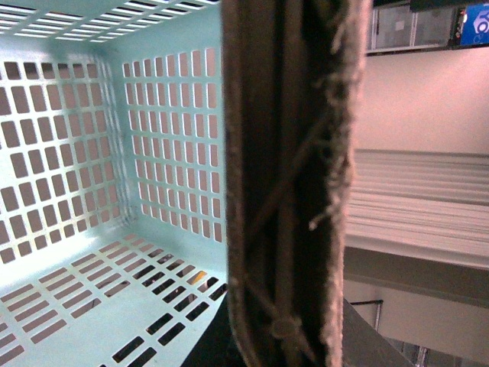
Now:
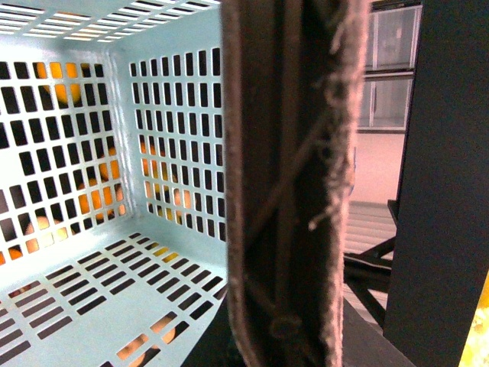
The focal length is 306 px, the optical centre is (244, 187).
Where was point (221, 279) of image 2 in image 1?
[216, 280]
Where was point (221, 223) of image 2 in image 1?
[216, 224]
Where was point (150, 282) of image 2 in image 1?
[145, 284]
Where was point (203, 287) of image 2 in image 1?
[199, 288]
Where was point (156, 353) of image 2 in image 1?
[152, 355]
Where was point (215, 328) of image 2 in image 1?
on the gripper
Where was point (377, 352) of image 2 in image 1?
on the gripper
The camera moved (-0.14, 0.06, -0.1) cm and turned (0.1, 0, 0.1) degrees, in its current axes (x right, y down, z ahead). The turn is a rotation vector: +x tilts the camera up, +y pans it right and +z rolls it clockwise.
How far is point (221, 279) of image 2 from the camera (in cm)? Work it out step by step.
In image 1: (216, 280)
Lens distortion: small
Corrected for the turn = (216, 280) rotated by (-0.1, 0, -0.1) degrees = (216, 281)
Shift in x = 216 − 221 = -5 px, too small to triangulate
Depth by eye ≈ 29.5 cm
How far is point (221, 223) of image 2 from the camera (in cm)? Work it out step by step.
In image 1: (216, 224)
Lens distortion: small
Corrected for the turn = (216, 224) rotated by (-0.1, 0, -0.1) degrees = (216, 225)
Shift in x = 216 − 221 = -5 px, too small to triangulate
Depth by eye ≈ 30.1 cm
